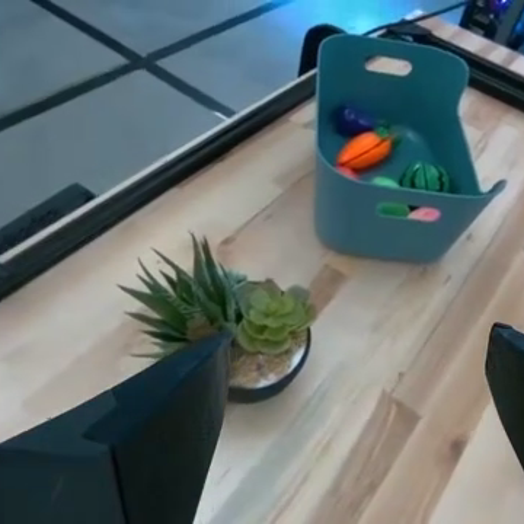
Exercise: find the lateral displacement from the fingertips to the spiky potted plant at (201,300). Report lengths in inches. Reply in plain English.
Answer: 3.5 inches to the left or so.
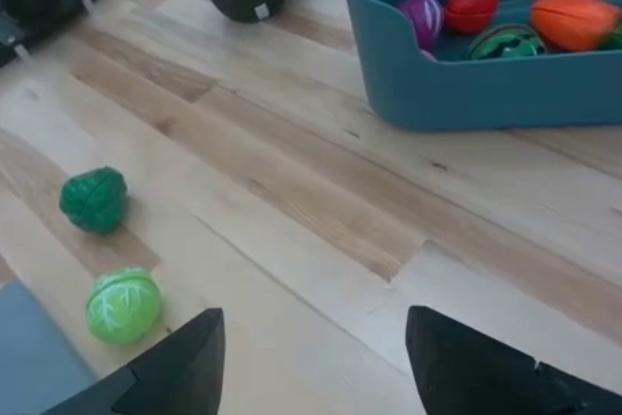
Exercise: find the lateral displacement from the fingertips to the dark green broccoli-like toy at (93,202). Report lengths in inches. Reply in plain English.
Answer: 6.0 inches to the left or so.
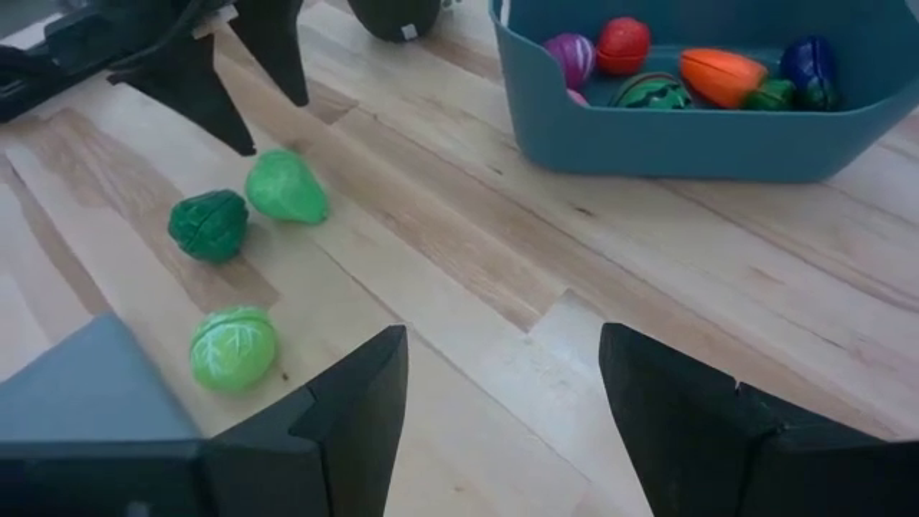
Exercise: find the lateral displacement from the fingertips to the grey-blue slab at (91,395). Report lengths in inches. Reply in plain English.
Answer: 9.4 inches to the left or so.
